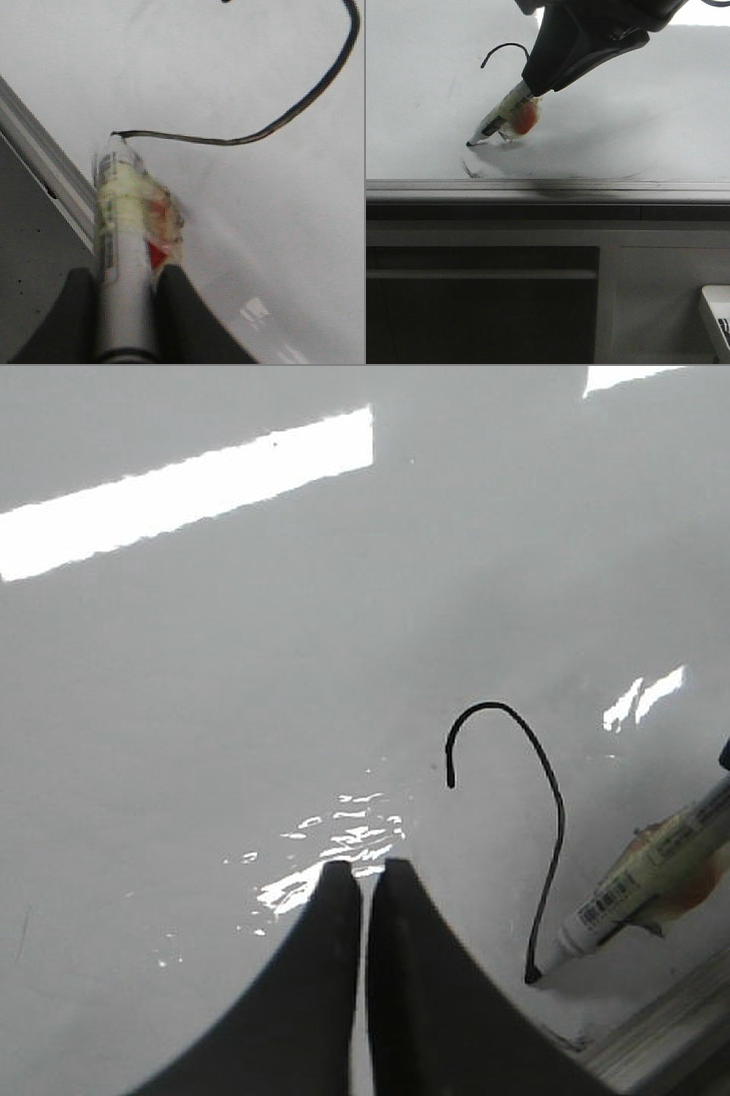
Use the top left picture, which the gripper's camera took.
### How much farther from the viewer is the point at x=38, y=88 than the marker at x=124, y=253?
Around 12.2cm.

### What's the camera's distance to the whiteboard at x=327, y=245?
Around 17.2cm.

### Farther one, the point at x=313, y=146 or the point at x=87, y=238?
The point at x=87, y=238.

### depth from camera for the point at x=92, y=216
Around 23.1cm.

